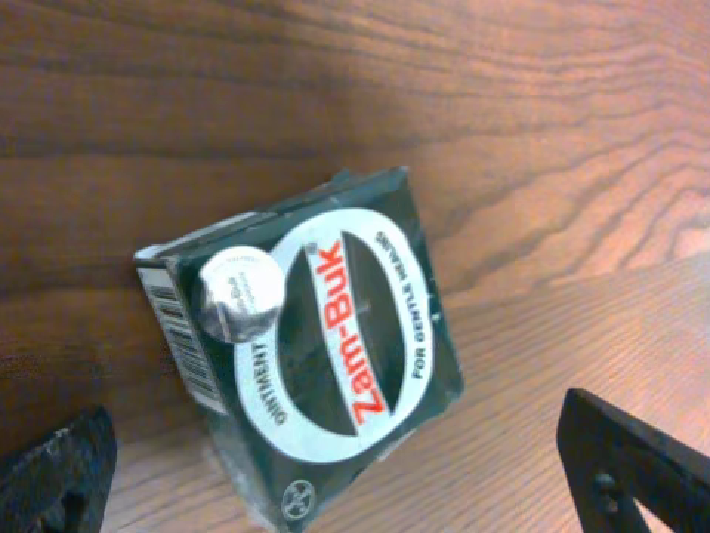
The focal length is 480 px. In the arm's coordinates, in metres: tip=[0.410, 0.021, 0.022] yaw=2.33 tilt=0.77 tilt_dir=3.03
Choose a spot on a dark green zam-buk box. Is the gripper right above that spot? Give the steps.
Dark green zam-buk box: pixel (293, 296)
Going straight down, the gripper lands at: (302, 432)
Gap right in the image ≈ -0.004 m
Gap up in the image ≈ 0.028 m
Image right, in the arm's axes = (cos(yaw), sin(yaw)) = (cos(2.33), sin(2.33)) = (-0.688, 0.725)
Image up, in the arm's axes = (-sin(yaw), cos(yaw)) = (-0.725, -0.688)
Move = gap right * image right + gap up * image up = -0.004 * (-0.688, 0.725) + 0.028 * (-0.725, -0.688) = (-0.018, -0.022) m
Target = tip + move = (0.410, 0.021) + (-0.018, -0.022) = (0.392, -0.001) m
Distance to move = sqrt((-0.018)^2 + (-0.022)^2) = 0.028 m
Lined up (within 0.02 m)? 0.028 >= 0.02, so no
